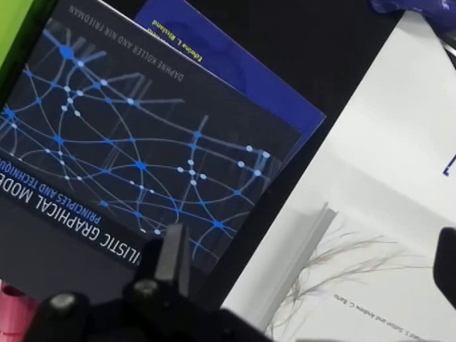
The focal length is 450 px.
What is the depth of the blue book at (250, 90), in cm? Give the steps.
True size: about 18.4 cm
Opposite edges: (145, 3), (308, 138)
Size in the image = sqrt((308 - 145)^2 + (138 - 3)^2) = 212 px
Depth = focal length * true size / size in the image = 450 * 18.4 / 212 = 39.1 cm
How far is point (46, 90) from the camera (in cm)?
35.3
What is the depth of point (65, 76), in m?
0.35
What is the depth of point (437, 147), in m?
0.45
